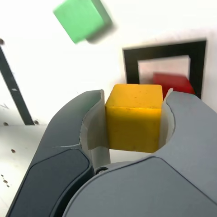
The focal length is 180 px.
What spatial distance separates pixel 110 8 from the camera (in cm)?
20.2

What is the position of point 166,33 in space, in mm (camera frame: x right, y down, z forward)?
(68, -88, 205)

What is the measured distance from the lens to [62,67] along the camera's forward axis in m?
0.248

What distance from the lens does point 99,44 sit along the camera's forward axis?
0.224 meters

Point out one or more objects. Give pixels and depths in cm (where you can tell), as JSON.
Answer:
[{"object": "red cube", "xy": [174, 84], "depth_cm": 20.0}, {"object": "green cube", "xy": [81, 19], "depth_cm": 17.5}, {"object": "yellow cube", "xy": [134, 117]}]

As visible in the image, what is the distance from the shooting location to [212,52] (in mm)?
207

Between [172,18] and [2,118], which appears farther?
[2,118]

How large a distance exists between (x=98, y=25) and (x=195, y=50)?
0.120m

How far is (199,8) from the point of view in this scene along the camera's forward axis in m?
0.188

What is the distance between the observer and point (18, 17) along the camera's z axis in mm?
224

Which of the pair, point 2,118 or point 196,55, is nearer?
point 196,55

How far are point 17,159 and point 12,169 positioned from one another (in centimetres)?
3.9

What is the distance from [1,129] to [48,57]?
0.186 m

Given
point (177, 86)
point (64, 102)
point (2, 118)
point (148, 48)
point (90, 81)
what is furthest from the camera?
point (2, 118)

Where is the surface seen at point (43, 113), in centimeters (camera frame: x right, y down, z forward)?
(-10.8, 0.8, 29.4)

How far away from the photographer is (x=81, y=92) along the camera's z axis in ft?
0.860

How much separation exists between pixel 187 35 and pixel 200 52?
2.7 cm

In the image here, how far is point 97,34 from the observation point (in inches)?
8.61
